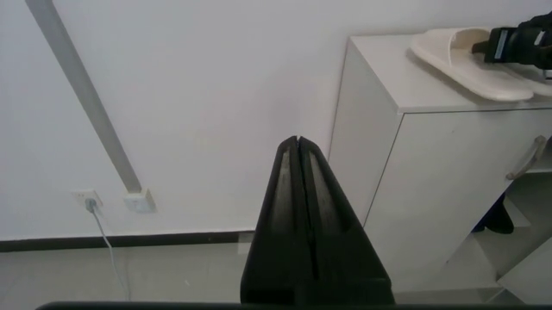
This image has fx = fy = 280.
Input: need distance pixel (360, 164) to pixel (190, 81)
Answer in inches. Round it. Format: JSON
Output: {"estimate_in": 17}
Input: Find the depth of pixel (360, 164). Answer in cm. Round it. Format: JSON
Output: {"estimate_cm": 56}
